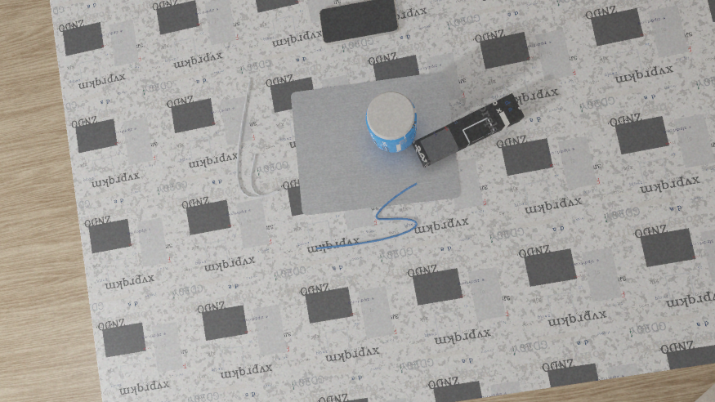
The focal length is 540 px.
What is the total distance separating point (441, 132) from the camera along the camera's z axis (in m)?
0.929

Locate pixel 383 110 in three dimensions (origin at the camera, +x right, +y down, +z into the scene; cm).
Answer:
(4.2, -14.4, 85.6)

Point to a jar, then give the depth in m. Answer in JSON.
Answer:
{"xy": [391, 121], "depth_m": 0.853}

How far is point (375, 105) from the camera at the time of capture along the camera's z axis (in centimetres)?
85.8

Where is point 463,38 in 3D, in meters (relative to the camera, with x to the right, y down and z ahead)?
(0.193, -0.295, 0.978)

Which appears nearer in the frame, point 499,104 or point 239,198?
point 499,104

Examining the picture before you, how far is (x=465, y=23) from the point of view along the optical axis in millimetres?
979

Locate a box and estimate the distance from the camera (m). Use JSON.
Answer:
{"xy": [468, 130], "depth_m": 0.924}

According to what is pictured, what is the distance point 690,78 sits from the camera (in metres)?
0.931

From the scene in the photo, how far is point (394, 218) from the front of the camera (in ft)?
3.158

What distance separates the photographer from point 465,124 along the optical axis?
3.036ft

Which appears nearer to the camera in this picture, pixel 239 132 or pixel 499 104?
pixel 499 104

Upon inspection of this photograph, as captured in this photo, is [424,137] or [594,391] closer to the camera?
[424,137]

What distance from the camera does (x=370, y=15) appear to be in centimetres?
99.1

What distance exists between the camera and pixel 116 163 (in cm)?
103.2

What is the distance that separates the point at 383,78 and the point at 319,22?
160 millimetres

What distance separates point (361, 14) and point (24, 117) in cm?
132.5

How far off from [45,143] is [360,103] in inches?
49.43

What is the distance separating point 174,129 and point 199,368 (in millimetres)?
451

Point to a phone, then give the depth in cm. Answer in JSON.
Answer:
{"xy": [359, 20], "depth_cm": 99.2}
